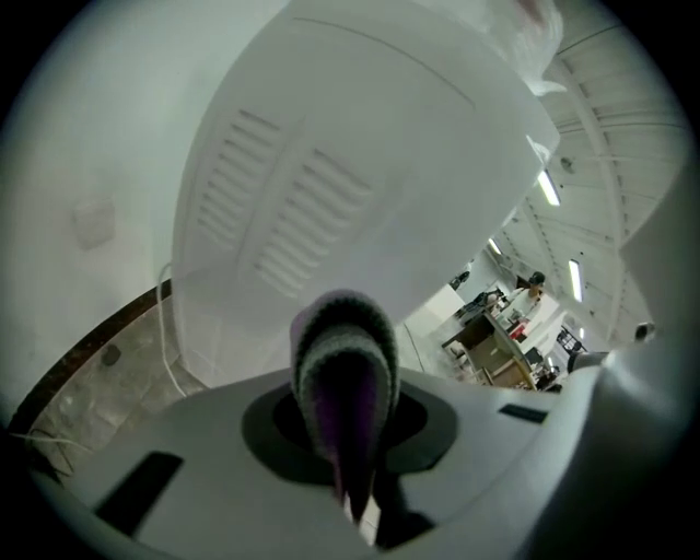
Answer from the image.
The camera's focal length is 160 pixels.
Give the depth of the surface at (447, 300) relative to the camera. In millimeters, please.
2819 millimeters

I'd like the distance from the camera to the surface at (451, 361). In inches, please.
70.2 inches

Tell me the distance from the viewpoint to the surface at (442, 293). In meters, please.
2.784 meters

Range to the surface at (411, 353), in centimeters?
132.2 centimeters

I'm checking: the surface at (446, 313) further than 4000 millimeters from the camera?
nope

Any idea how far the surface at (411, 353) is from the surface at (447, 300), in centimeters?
200.7 centimeters

